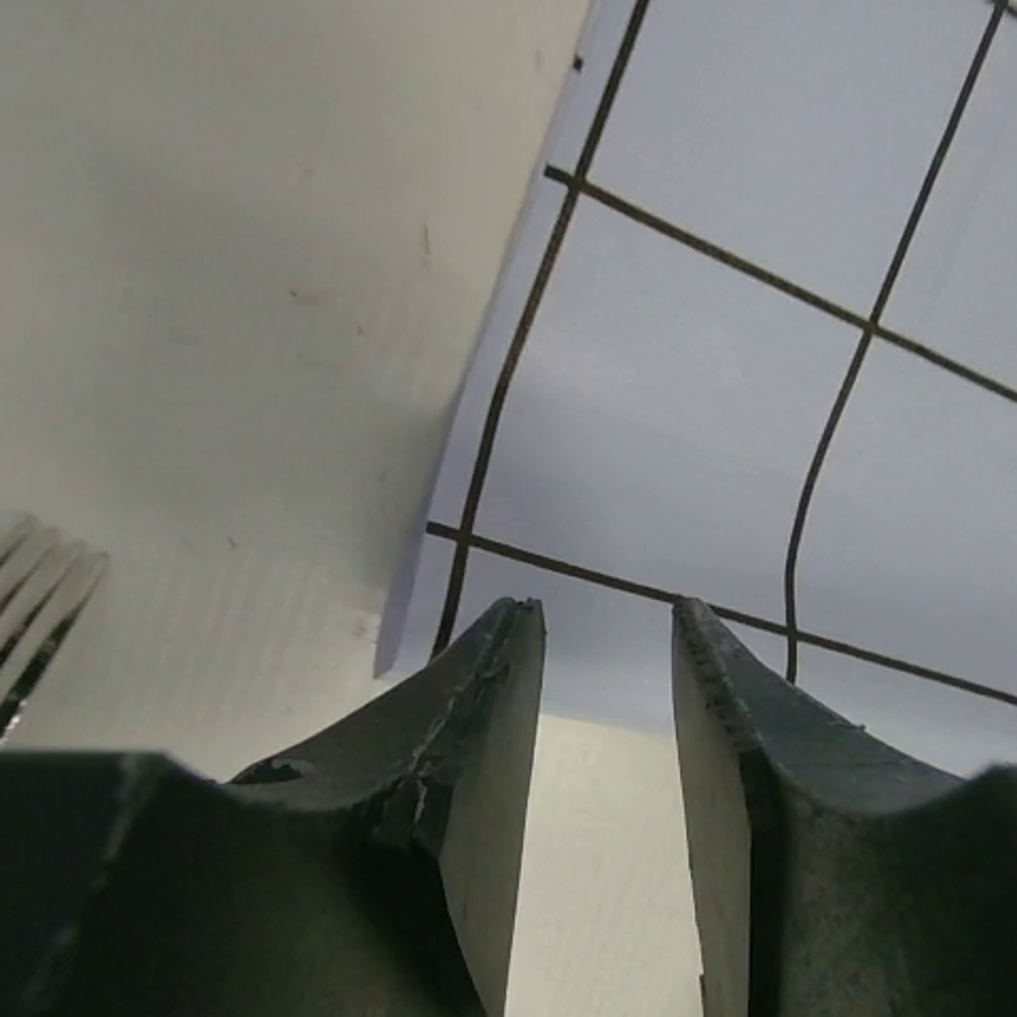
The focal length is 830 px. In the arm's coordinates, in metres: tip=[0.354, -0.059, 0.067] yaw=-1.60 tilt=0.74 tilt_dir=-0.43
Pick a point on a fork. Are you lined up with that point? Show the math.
Fork: pixel (5, 619)
Where the gripper would land if lowered straight down: (535, 553)
Error right in the picture ≈ -0.108 m
Error up in the picture ≈ -0.006 m
Picture right, in the arm's axes = (cos(yaw), sin(yaw)) = (cos(-1.60), sin(-1.60)) = (-0.029, -1.000)
Picture up, in the arm's axes = (-sin(yaw), cos(yaw)) = (1.000, -0.029)
Move = error right × picture right + error up × picture up = -0.108 × (-0.029, -1.000) + (-0.006) × (1.000, -0.029) = (-0.003, 0.108) m
Target = tip + move = (0.354, -0.059) + (-0.003, 0.108) = (0.351, 0.049) m
Distance to move = √((-0.003)² + 0.108²) = 0.108 m
Lined up (within 0.02 m)? 0.108 ≥ 0.02, so no
